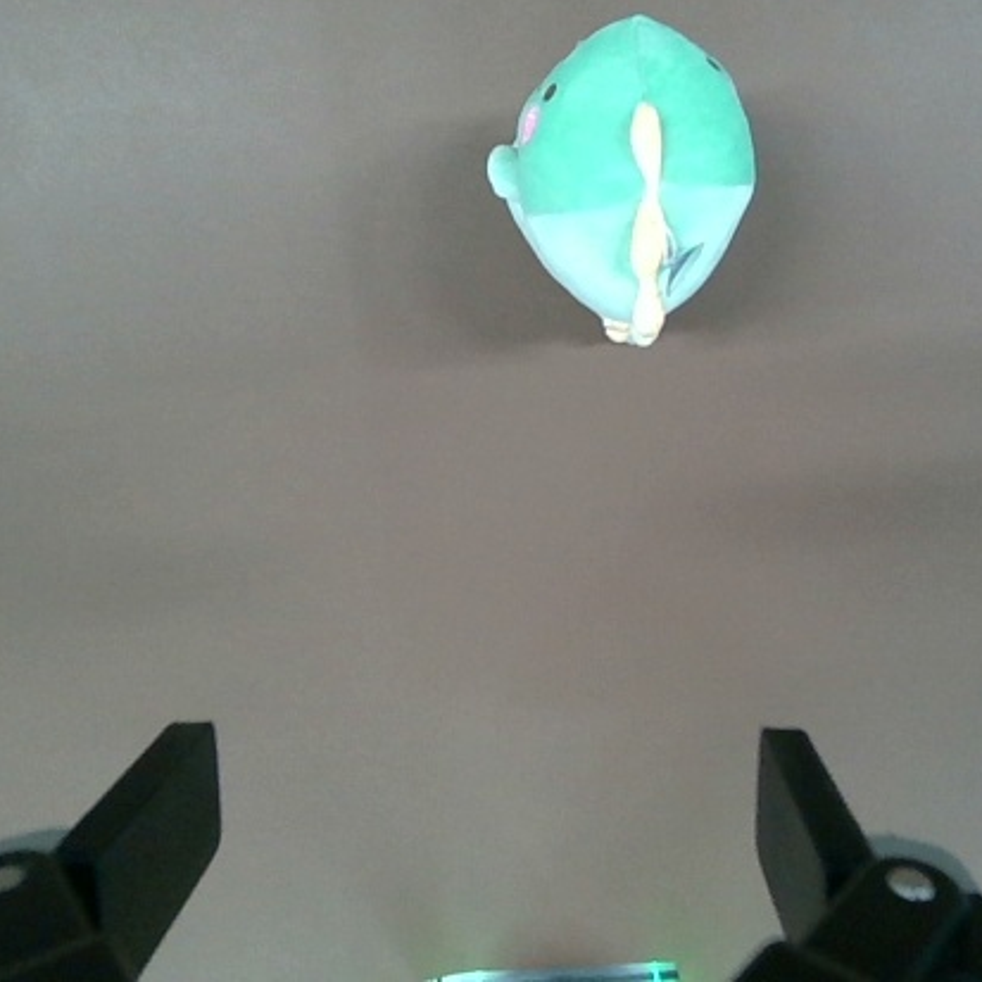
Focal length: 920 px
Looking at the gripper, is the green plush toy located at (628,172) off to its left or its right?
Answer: right
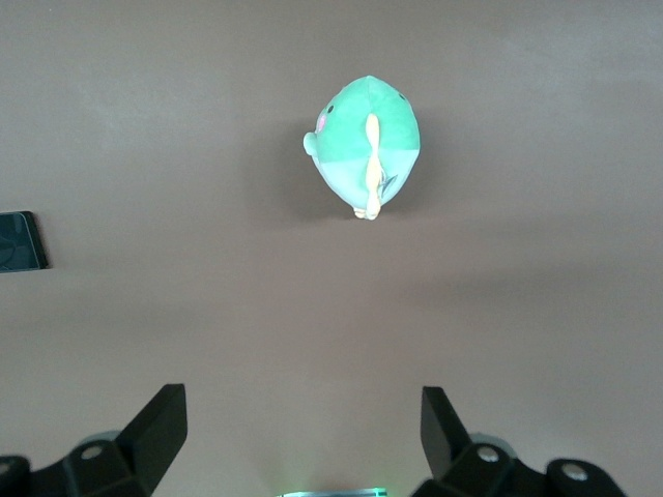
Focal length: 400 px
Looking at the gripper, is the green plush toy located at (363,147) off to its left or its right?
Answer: right
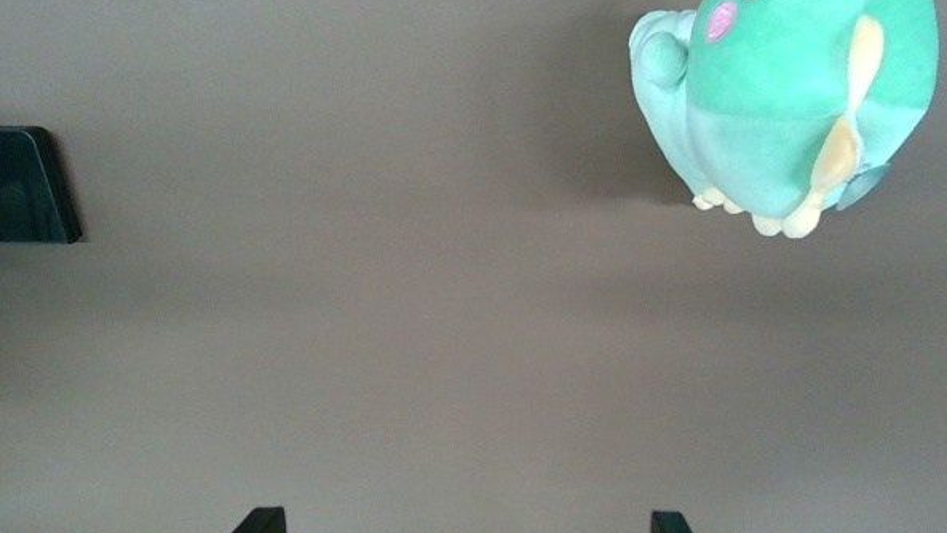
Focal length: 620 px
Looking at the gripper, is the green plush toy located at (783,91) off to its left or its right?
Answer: right
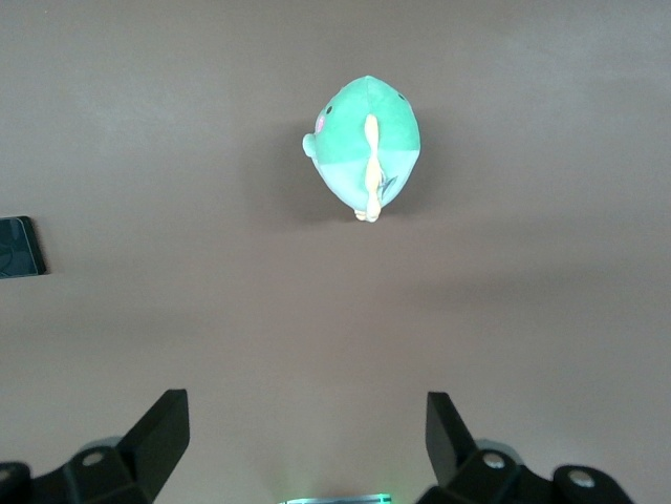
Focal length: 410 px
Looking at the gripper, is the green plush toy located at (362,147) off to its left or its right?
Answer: right
